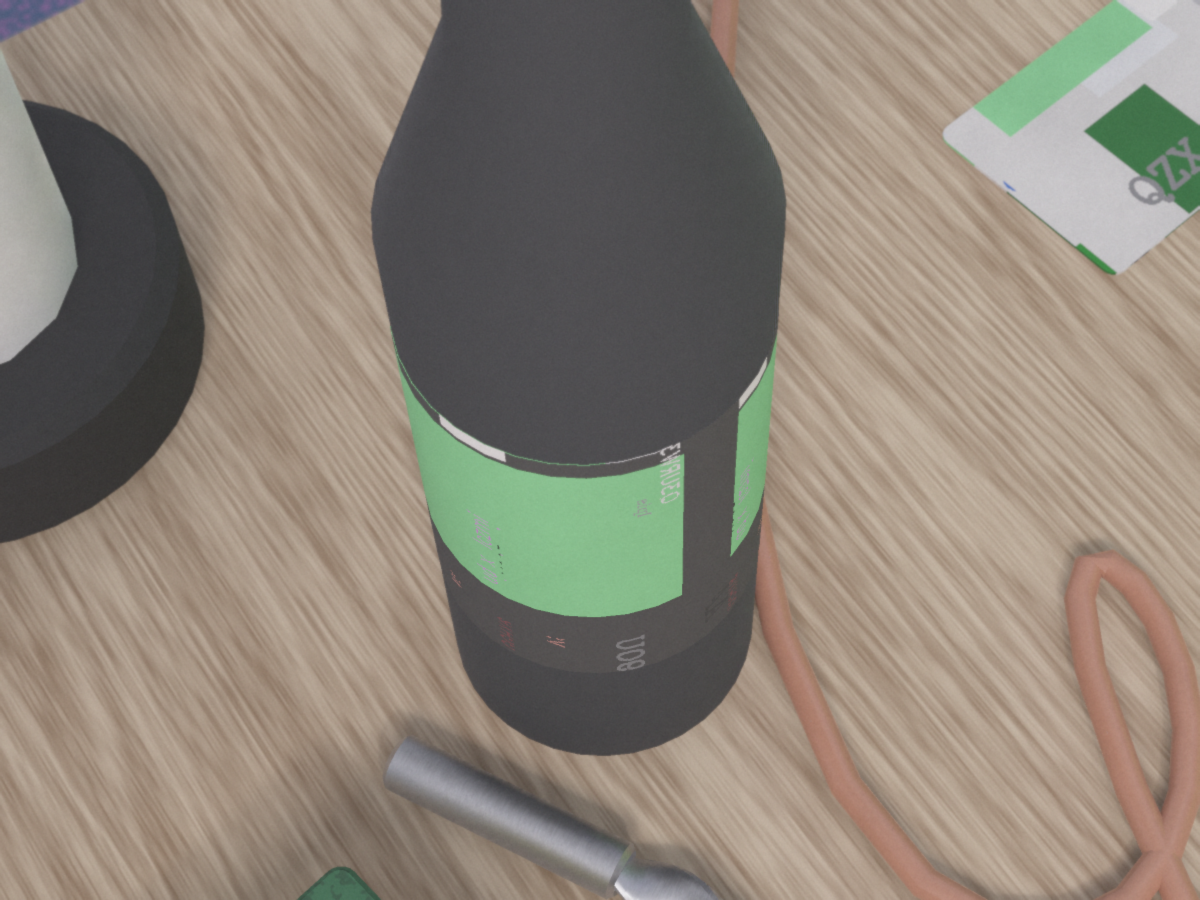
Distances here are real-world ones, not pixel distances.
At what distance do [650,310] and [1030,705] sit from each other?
16.5 cm

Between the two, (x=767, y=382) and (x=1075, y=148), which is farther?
(x=1075, y=148)

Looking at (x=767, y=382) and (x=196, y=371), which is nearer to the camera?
(x=767, y=382)

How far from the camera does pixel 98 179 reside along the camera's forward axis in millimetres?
434

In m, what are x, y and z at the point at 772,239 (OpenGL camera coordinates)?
(0.024, 0.030, -0.292)

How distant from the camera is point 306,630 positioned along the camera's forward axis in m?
0.420

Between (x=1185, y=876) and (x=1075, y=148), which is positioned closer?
(x=1185, y=876)

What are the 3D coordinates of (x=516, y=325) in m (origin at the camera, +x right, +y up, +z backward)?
(-0.011, 0.017, -0.280)

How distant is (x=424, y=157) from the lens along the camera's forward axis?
275 mm

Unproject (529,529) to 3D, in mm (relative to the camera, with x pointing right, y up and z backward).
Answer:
(-11, -12, -325)

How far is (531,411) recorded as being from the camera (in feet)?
0.963

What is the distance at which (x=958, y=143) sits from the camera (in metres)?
0.476

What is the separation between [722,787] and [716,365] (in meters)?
0.131

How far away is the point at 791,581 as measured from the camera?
42.2 centimetres

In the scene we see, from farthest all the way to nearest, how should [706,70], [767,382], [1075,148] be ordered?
1. [1075,148]
2. [767,382]
3. [706,70]

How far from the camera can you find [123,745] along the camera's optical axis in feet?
1.340

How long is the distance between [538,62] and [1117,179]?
253 millimetres

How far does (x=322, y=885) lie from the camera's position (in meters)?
0.352

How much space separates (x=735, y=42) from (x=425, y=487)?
0.596 feet

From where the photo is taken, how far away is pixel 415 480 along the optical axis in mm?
436

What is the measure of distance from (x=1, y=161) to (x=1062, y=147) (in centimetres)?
23.5

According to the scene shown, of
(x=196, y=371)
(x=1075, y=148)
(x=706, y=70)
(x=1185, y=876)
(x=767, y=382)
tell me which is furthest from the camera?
(x=1075, y=148)

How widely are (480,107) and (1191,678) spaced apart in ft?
0.691
